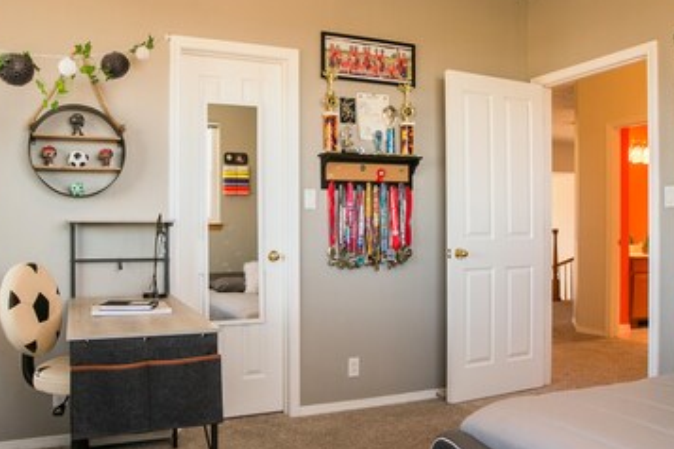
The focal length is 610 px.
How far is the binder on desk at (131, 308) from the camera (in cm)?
260.2
